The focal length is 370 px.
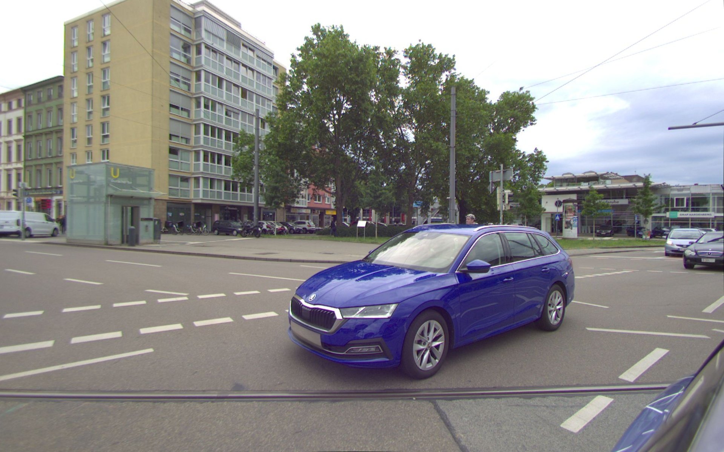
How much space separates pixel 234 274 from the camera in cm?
1024

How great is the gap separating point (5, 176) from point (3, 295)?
57887 mm

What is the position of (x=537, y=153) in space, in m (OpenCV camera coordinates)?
(21.30, -7.73, 44.13)

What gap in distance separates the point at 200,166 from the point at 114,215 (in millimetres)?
19735

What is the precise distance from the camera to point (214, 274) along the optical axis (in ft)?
32.6

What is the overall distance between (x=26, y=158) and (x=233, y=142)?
2711cm

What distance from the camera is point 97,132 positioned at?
39.2 meters

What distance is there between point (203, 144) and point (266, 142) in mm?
6469

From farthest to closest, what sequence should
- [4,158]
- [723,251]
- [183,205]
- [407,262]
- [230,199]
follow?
1. [4,158]
2. [230,199]
3. [183,205]
4. [723,251]
5. [407,262]

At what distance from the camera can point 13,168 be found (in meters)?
47.4

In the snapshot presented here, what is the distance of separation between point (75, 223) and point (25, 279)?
46.9ft

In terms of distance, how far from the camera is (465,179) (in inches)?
1740

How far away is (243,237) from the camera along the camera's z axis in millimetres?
27589

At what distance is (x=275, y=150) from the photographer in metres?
35.4

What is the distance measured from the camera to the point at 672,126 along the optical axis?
18.1 m

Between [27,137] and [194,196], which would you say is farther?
[27,137]

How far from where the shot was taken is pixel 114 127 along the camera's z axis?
37838mm

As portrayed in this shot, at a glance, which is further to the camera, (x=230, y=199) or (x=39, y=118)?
(x=39, y=118)

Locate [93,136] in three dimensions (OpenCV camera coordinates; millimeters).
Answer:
(-27831, -8695, 39495)

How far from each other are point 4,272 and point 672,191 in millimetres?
70402

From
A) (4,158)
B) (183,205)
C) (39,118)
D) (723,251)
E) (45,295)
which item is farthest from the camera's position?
(4,158)

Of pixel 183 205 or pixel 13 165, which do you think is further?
pixel 13 165

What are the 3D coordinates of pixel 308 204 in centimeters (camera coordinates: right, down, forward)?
(-770, -260, 5906)
